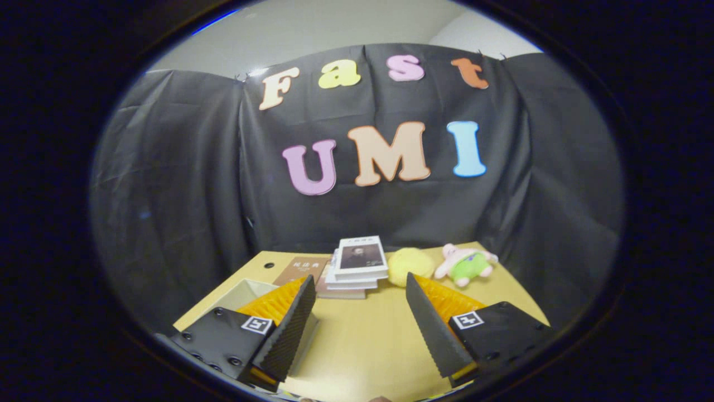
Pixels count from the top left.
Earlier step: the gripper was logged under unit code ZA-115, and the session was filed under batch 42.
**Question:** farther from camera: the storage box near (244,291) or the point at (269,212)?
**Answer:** point at (269,212)

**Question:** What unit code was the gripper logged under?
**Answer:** The gripper was logged under unit code ZA-115.

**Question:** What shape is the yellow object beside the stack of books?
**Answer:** It is round, like a ball.

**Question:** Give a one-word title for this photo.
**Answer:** Gripper

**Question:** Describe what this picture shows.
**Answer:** A two-fingered gripper reaches over a light wooden table holding books, a white bin and soft toys, with colorful letters on a black curtain behind it.

